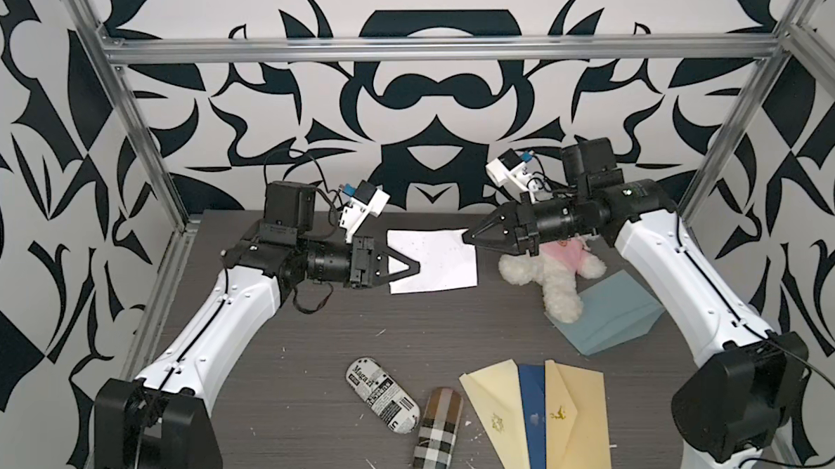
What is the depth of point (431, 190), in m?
1.22
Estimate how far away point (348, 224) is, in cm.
73.2
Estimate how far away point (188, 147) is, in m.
1.12
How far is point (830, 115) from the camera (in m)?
0.85
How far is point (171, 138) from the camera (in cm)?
110.0
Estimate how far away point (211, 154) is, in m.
1.13
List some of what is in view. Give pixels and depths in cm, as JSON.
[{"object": "brown plaid glasses case", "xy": [435, 441], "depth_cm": 85.9}, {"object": "white black patterned glasses case", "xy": [374, 385], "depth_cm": 92.2}]
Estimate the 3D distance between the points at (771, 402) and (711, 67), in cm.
71.9
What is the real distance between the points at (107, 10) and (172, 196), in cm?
39.8
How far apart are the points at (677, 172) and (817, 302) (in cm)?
41.5
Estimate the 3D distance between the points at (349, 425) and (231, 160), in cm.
62.3
